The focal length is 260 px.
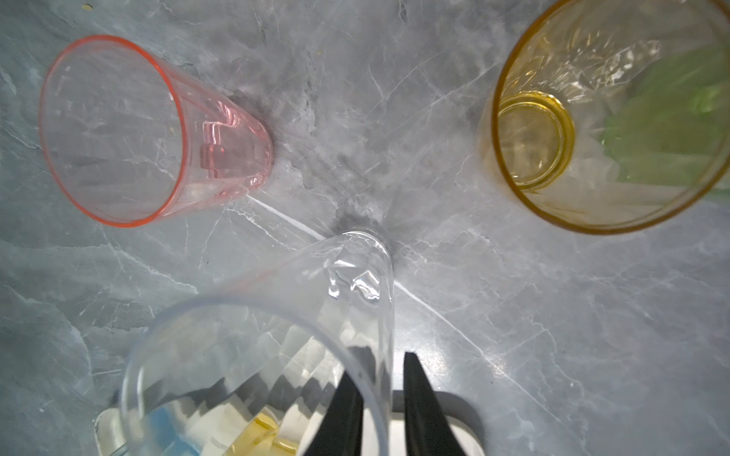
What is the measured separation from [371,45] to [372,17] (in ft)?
0.058

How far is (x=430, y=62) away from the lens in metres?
0.182

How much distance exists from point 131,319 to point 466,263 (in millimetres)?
322

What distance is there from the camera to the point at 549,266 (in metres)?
0.189

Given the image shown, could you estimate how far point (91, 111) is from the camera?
14.1cm

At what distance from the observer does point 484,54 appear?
0.578 feet

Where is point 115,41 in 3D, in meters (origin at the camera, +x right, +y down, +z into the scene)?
(-0.122, -0.076, 0.116)

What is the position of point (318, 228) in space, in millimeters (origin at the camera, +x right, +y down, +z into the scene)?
(-52, 6, 210)

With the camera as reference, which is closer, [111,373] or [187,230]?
[187,230]

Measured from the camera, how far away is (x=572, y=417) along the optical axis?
201 millimetres

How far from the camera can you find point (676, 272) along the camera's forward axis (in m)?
0.177

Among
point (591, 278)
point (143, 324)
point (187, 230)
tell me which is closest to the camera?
point (591, 278)

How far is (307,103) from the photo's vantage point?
0.198 meters

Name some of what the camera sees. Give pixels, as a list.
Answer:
- short amber glass (592, 118)
- green glass (671, 130)
- clear glass (284, 324)

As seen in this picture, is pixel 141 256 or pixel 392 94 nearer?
pixel 392 94

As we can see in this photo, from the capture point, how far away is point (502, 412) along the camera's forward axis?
0.208m

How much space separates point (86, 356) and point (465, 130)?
422 mm

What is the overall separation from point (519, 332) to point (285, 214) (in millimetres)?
206
